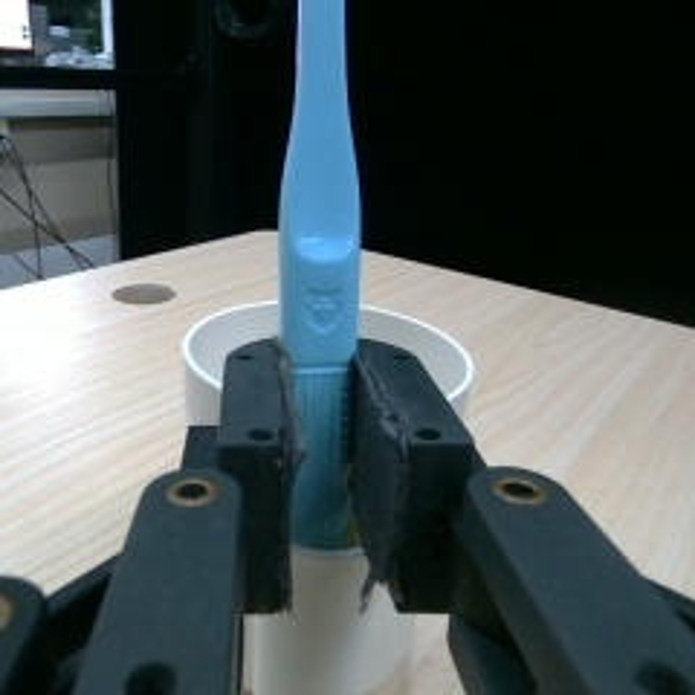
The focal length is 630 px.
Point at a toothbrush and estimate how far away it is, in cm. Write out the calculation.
Pixel: (319, 195)
Edges: (282, 275), (357, 275)
Size in pixels = 357 − 282 = 75 px
Actual size ≈ 1.2 cm
Depth = focal length × actual size / size in pixels = 630 × 1.2 / 75 = 10.1 cm
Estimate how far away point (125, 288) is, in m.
0.50
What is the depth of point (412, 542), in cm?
7.8
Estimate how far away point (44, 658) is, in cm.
5.7
